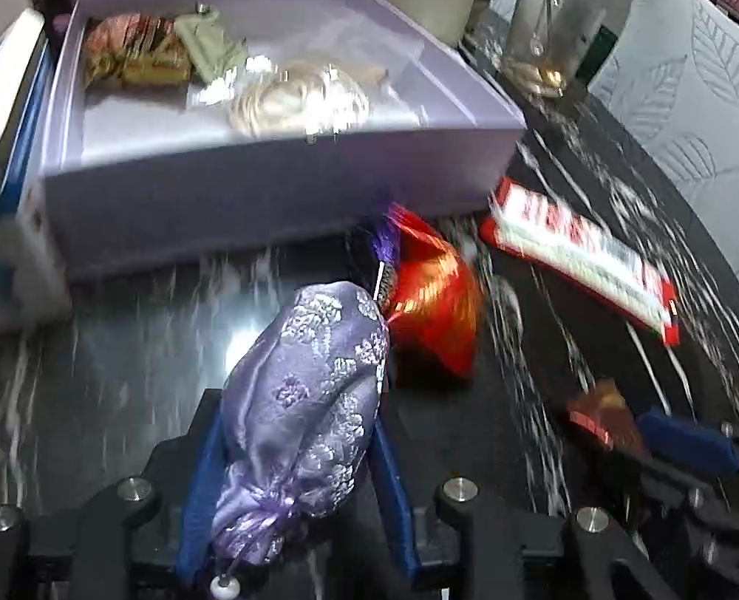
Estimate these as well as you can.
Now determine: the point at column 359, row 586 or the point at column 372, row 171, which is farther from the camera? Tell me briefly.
Farther: the point at column 372, row 171
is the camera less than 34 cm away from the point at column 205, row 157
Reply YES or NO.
YES
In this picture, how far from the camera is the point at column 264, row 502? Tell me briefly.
9.6 cm, roughly.
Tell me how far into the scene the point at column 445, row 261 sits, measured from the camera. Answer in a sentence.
Its depth is about 17.6 cm.
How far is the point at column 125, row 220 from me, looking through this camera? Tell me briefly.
Around 15.3 cm.
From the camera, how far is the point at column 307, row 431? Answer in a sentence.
It's roughly 10.1 cm from the lens.
